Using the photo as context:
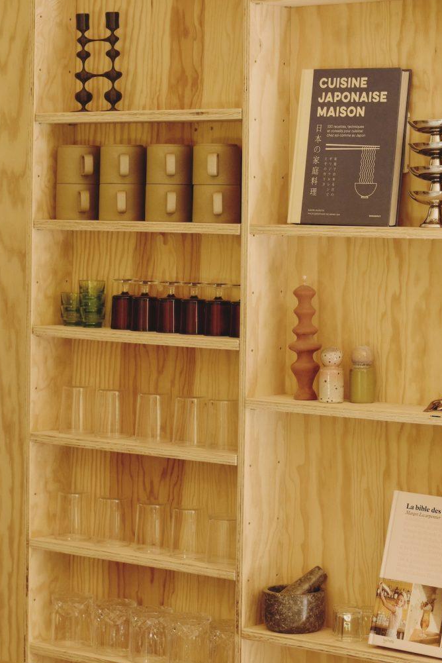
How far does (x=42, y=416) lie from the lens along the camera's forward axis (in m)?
3.86

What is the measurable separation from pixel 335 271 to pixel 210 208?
1.07 ft

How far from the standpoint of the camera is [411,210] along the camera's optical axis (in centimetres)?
342

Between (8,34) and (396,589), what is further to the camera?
(8,34)

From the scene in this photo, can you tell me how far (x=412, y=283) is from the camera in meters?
3.45

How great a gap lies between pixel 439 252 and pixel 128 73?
37.9 inches

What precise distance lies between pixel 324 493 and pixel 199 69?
1.07 meters

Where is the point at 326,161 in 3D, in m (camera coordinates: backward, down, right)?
(-3.42, -0.38, 0.24)

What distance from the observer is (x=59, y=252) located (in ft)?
12.8

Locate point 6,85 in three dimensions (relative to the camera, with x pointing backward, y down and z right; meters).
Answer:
(-3.99, -0.65, -0.57)

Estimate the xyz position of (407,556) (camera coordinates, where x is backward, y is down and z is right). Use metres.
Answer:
(-3.37, 0.48, 0.40)

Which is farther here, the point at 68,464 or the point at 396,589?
the point at 68,464

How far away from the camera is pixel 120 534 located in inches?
153

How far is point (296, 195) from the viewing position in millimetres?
3452

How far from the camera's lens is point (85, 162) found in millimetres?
3765

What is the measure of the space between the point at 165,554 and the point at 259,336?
1.96 feet

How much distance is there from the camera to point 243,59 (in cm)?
349

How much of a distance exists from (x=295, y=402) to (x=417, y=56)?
0.82 metres

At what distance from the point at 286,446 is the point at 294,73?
873 mm

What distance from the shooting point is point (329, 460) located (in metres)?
3.58
